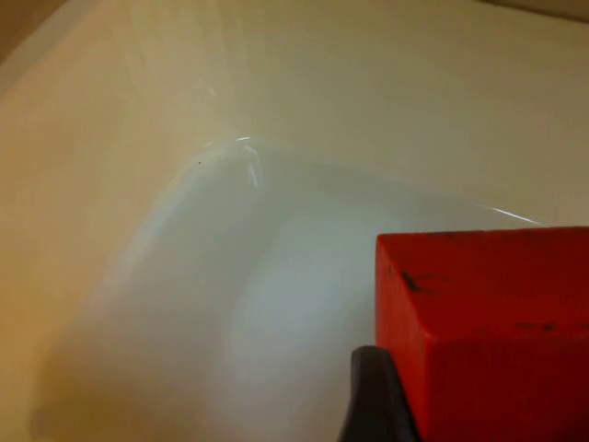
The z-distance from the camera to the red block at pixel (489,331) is 81 millimeters.
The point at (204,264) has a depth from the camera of 311 millimeters.
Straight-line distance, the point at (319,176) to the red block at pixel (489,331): 265 millimeters.
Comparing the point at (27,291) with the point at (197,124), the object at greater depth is the point at (197,124).
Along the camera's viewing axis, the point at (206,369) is 279 millimeters out.
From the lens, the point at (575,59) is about 227 millimeters away.
